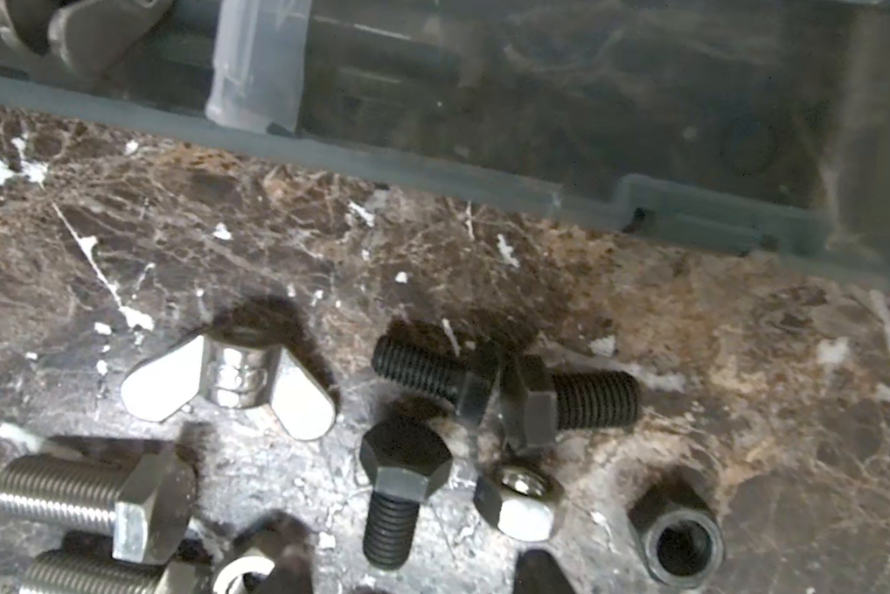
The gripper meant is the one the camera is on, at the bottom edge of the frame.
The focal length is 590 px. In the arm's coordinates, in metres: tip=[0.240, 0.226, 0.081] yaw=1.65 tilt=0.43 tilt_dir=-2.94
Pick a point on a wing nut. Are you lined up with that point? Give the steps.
Wing nut: at (228, 386)
Spot straight below the gripper: (427, 459)
Gap right in the image ≈ -0.051 m
Gap up in the image ≈ 0.015 m
Image right, in the arm's axes = (cos(yaw), sin(yaw)) = (cos(1.65), sin(1.65)) = (-0.079, 0.997)
Image up, in the arm's axes = (-sin(yaw), cos(yaw)) = (-0.997, -0.079)
Move = gap right · image right + gap up · image up = -0.051 · (-0.079, 0.997) + 0.015 · (-0.997, -0.079) = (-0.011, -0.052) m
Target = tip + move = (0.240, 0.226) + (-0.011, -0.052) = (0.229, 0.174) m
Distance to move = √((-0.011)² + (-0.052)²) = 0.053 m
Lined up (within 0.02 m)? 0.053 ≥ 0.02, so no
